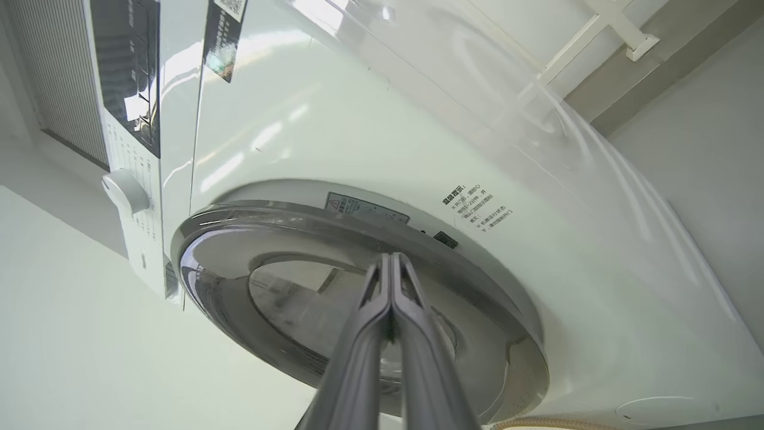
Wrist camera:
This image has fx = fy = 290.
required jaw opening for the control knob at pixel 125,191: 36 millimetres.
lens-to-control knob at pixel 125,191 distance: 306 millimetres.
